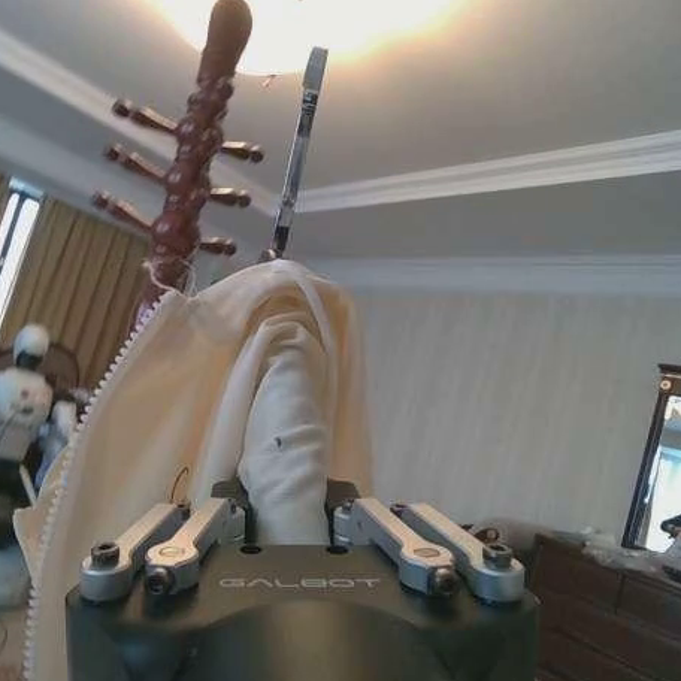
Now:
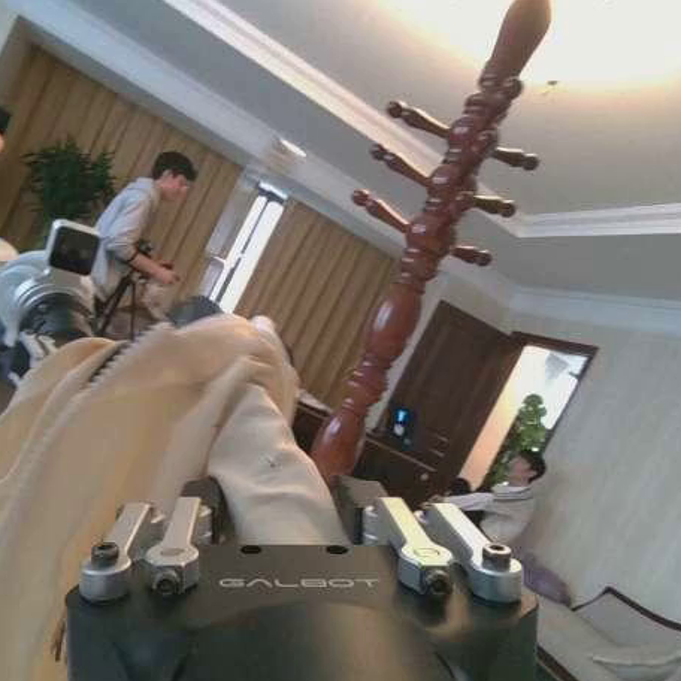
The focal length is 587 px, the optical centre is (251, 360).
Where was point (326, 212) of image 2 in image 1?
[85, 209]
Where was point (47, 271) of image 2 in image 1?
out of view
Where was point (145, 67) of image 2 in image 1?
out of view
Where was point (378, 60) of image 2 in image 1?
[110, 51]
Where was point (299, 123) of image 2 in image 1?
[39, 116]
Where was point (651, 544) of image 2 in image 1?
[416, 466]
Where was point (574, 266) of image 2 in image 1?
[321, 237]
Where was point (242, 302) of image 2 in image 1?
[11, 307]
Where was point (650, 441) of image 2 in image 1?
[402, 380]
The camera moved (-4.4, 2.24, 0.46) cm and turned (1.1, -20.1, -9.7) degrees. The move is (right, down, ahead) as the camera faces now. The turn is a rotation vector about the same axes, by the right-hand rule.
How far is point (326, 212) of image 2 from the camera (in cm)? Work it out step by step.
In image 1: (85, 209)
Lens distortion: small
Corrected for the turn = (85, 209) rotated by (-1.1, 20.1, 9.7) degrees = (320, 217)
Disparity in x = 320 - 326 = -6 px, too small to triangulate
Depth by eye ~ 507.5 cm
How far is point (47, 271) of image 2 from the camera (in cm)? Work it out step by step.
In image 1: out of view, so can't triangulate
Depth by eye ~ 53.1 cm
